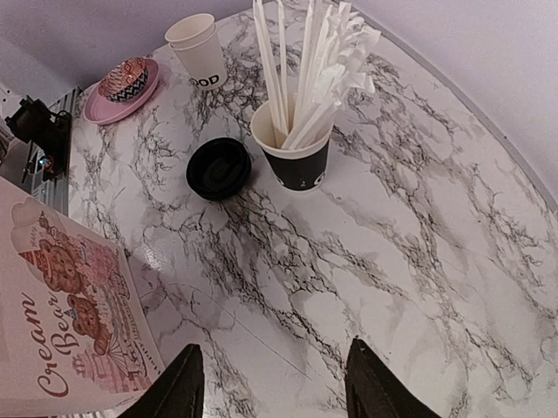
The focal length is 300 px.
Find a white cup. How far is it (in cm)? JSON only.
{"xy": [200, 52], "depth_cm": 44.5}
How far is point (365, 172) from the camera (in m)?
0.390
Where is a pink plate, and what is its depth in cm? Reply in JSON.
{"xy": [123, 110], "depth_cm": 53.7}
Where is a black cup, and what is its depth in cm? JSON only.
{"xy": [296, 161], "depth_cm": 31.1}
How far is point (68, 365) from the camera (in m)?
0.178
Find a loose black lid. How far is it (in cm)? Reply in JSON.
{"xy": [218, 168], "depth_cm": 41.8}
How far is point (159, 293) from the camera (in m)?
0.366
